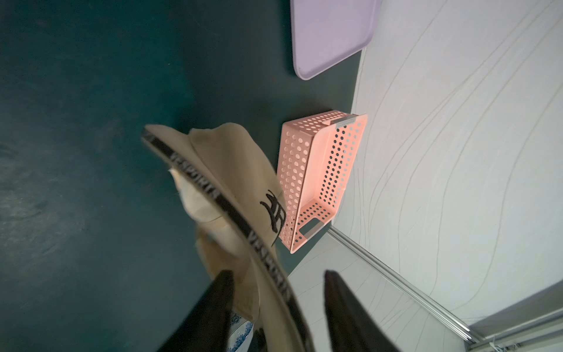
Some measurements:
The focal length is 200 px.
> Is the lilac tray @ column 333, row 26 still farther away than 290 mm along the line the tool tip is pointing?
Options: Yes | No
Yes
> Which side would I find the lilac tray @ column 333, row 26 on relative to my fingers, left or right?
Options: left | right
right
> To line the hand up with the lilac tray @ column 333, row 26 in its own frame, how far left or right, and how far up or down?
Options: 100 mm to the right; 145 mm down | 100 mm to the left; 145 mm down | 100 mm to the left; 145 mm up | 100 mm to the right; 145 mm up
100 mm to the right; 145 mm up
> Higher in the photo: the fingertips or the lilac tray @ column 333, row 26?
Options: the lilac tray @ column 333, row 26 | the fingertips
the lilac tray @ column 333, row 26
